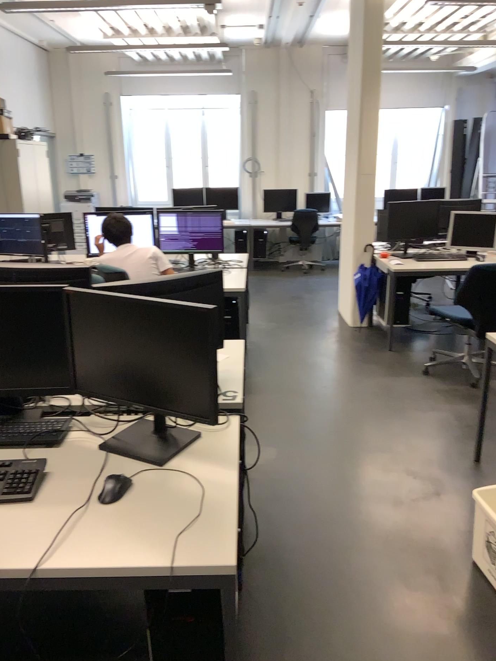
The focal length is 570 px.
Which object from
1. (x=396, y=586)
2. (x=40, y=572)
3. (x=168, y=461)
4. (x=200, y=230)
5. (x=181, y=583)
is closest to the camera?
(x=40, y=572)

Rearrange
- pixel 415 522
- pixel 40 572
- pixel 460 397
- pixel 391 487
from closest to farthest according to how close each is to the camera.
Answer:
1. pixel 40 572
2. pixel 415 522
3. pixel 391 487
4. pixel 460 397

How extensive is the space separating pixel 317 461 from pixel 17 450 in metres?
1.79

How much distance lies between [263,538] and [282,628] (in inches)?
19.5

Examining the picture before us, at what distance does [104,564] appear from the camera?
51.0 inches

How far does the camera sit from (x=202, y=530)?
1404mm

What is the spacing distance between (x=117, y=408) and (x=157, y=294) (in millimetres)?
460

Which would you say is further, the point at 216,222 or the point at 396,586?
the point at 216,222

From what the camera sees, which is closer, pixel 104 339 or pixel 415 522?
pixel 104 339

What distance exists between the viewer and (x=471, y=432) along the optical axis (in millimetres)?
3463

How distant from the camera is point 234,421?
2.04 meters

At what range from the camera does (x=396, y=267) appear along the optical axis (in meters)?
4.88

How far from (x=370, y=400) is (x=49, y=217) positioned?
2995 millimetres

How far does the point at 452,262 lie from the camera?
191 inches

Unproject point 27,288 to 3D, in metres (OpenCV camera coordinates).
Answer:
(-0.72, -0.14, 1.86)

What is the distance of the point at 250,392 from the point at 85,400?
81.7 inches

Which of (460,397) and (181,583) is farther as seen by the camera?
(460,397)

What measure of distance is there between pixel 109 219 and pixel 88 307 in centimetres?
273

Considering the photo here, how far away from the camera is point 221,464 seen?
170 cm

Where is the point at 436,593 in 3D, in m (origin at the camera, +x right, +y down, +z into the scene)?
(0.72, 1.00, 2.17)

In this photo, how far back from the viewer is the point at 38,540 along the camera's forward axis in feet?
4.46

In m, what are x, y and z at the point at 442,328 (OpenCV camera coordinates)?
(1.65, -0.02, 4.81)

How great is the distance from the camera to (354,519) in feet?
8.57
